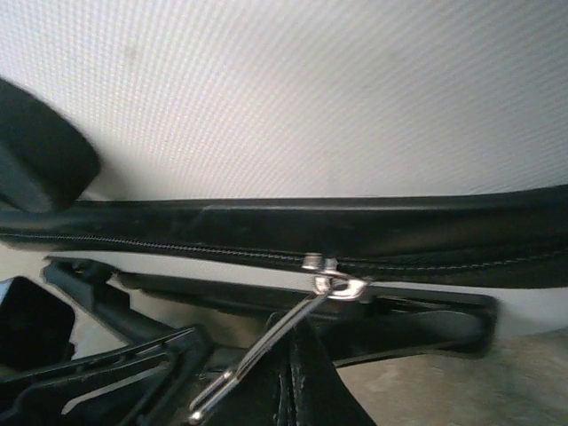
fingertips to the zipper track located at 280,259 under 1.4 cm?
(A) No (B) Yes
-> A
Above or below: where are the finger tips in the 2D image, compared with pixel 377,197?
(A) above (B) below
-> B
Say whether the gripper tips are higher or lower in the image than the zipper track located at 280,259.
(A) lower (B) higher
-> A
